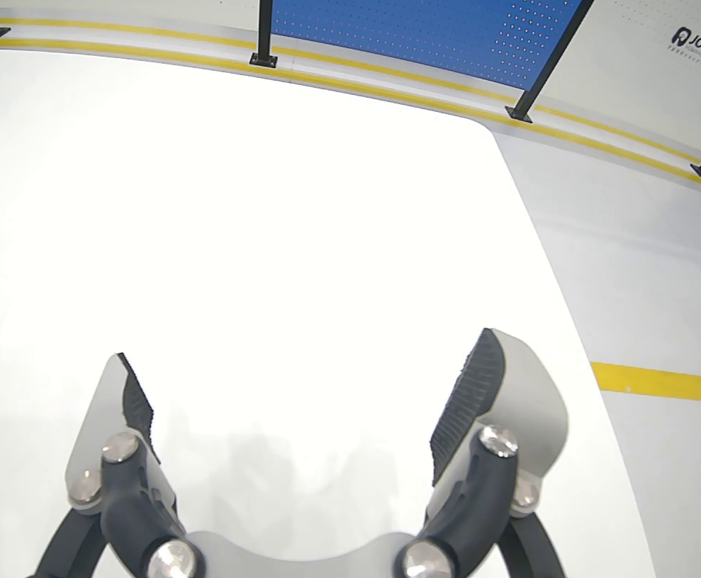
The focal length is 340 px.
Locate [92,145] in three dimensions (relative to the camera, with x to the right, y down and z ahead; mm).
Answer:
(-228, -127, 286)

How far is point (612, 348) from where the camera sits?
1.234m

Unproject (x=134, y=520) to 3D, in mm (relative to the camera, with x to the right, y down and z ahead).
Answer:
(-43, 46, 60)

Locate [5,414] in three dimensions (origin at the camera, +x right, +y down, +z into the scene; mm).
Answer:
(-177, 64, 150)

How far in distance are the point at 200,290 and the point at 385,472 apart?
15.9 cm

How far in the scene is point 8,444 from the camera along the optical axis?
143 mm

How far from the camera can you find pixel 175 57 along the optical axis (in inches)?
59.75

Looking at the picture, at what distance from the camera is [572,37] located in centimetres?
181.4

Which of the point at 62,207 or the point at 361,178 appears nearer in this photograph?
the point at 62,207

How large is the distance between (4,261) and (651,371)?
5.601 feet

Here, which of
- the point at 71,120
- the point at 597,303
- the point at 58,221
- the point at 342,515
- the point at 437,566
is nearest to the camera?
the point at 437,566

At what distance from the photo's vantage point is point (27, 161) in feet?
0.849

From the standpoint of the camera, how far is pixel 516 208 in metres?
0.365

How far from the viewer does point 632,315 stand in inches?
52.87

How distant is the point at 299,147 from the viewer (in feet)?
1.143

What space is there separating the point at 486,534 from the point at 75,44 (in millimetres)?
2162

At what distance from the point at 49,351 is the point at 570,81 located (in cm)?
256.6

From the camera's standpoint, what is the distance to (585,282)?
1.392m

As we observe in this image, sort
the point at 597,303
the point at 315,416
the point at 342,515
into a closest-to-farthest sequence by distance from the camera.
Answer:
the point at 342,515 < the point at 315,416 < the point at 597,303

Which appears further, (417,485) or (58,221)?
(58,221)

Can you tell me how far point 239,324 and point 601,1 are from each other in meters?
2.377

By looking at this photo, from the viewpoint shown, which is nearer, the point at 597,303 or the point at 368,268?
the point at 368,268

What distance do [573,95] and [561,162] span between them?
460 mm
